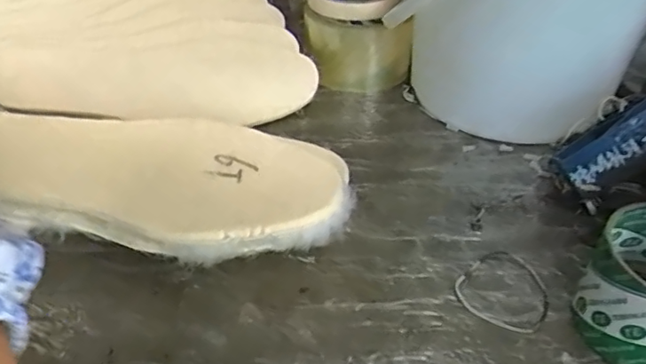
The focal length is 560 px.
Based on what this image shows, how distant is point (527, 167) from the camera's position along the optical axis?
0.441m

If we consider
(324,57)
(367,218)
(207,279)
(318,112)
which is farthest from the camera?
(324,57)

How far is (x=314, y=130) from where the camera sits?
0.484 meters

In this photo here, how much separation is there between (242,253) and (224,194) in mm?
37

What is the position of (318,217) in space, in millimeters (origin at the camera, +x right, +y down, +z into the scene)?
(-3, 20, 318)

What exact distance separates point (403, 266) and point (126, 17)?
37.2cm

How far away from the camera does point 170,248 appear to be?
0.327 meters

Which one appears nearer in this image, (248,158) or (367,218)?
(248,158)

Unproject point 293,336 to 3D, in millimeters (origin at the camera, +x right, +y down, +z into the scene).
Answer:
(-17, 88, 318)

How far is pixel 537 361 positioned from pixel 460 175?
163 mm

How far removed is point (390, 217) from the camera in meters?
0.397

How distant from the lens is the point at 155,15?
21.28 inches

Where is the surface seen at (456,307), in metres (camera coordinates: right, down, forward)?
(0.081, 0.076, 0.337)

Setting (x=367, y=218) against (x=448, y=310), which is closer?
(x=448, y=310)

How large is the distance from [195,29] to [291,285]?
0.951 feet

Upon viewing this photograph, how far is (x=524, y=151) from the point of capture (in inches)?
17.93

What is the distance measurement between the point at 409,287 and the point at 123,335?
0.171 metres

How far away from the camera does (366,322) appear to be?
0.327 m

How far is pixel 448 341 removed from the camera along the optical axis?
31.8 centimetres

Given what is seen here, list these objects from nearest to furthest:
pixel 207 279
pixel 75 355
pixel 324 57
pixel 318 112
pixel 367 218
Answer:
pixel 75 355, pixel 207 279, pixel 367 218, pixel 318 112, pixel 324 57

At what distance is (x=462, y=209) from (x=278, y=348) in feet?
0.559

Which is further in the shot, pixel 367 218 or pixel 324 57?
pixel 324 57

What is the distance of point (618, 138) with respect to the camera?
0.378 meters
